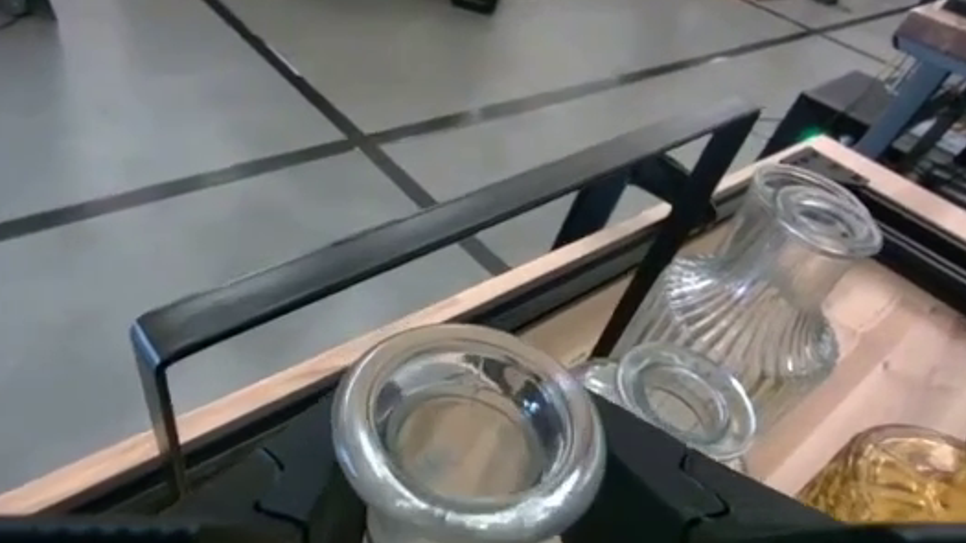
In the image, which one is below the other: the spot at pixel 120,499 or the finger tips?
the spot at pixel 120,499
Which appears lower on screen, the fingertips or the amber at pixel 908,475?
the amber at pixel 908,475
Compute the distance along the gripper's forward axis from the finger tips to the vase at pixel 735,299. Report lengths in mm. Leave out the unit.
72
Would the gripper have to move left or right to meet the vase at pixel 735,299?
right
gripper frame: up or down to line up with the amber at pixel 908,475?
down
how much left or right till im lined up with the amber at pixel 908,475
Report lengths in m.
right 0.122
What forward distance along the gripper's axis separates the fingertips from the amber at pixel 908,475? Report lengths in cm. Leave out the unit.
3.5
